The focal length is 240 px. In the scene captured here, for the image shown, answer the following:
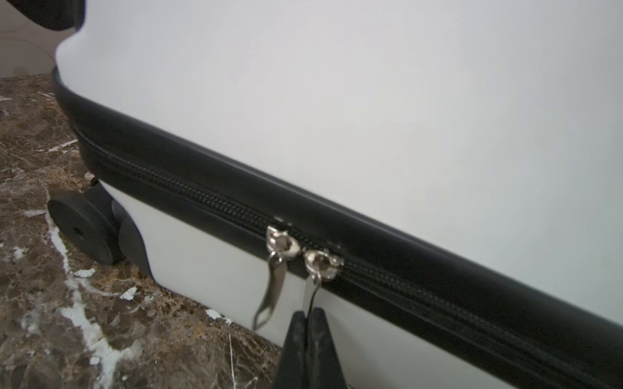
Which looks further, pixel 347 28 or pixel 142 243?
pixel 142 243

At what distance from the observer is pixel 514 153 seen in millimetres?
60

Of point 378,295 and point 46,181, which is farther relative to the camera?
point 46,181

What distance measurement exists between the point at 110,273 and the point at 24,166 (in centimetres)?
17.3

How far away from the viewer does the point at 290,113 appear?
0.236ft

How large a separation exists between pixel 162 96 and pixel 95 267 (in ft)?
0.587

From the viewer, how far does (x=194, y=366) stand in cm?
15.9

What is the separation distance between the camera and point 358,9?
59mm

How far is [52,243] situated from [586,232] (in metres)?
0.309

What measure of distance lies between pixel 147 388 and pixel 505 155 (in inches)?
8.04

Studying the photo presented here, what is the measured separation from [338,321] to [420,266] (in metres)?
0.046

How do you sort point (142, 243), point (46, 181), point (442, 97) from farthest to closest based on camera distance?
point (46, 181)
point (142, 243)
point (442, 97)

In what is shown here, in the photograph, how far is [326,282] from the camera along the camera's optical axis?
0.095 meters

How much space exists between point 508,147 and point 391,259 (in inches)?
1.67

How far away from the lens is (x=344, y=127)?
6.9 cm

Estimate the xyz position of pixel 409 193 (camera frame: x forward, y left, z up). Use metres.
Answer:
(0.070, -0.028, 0.000)

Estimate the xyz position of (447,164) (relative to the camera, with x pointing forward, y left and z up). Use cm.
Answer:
(6.5, -3.6, 0.8)

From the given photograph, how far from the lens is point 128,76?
8.3cm

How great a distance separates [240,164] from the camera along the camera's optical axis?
8.3 centimetres

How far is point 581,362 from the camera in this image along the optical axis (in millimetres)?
76

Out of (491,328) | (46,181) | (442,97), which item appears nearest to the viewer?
(442,97)

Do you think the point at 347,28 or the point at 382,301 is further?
the point at 382,301

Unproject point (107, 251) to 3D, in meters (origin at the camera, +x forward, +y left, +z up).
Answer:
(0.172, 0.144, -0.037)
